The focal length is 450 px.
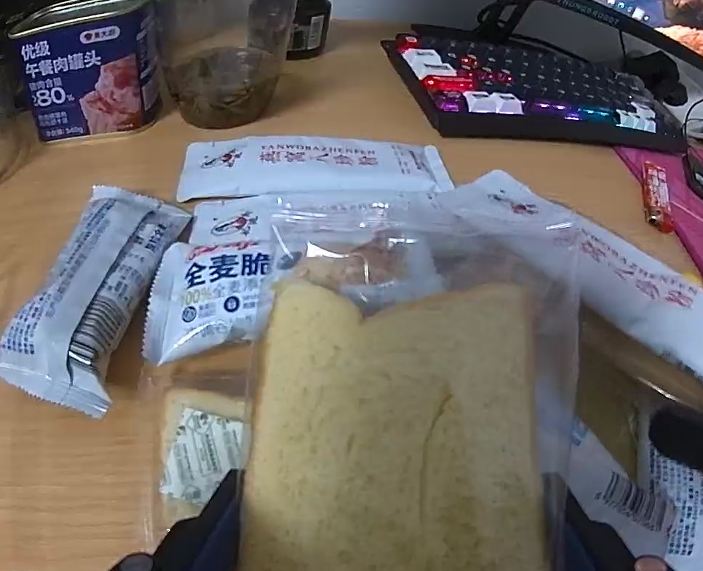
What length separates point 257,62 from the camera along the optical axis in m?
0.238

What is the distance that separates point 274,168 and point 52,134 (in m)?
0.166

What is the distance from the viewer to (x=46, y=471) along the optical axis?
0.130 meters

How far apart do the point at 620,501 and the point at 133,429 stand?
16.9cm

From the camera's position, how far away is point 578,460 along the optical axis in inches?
4.60

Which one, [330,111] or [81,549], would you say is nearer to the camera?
[81,549]

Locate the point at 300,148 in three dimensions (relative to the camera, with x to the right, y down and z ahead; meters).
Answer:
(-0.029, -0.076, 0.239)

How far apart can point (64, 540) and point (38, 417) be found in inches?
1.99

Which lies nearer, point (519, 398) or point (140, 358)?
point (519, 398)

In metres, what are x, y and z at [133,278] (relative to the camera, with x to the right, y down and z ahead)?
(-0.088, -0.005, 0.165)

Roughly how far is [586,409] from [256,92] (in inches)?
9.66

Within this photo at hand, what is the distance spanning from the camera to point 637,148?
0.346 metres

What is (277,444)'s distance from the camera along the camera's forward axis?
0.103 metres

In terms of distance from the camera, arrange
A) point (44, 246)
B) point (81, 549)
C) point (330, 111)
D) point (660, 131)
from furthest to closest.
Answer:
point (660, 131) > point (330, 111) > point (44, 246) > point (81, 549)

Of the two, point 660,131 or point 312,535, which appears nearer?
point 312,535

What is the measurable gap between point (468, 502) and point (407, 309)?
0.179ft

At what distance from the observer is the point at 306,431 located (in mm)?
105

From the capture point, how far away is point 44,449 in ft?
0.441

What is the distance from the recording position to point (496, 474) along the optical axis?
0.313 ft

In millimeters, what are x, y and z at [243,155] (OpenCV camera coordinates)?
(-59, -72, 232)

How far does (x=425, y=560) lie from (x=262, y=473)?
0.145ft

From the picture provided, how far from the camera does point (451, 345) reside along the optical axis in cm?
11.5

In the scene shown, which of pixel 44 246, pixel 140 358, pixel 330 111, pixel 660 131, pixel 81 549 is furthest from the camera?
pixel 660 131
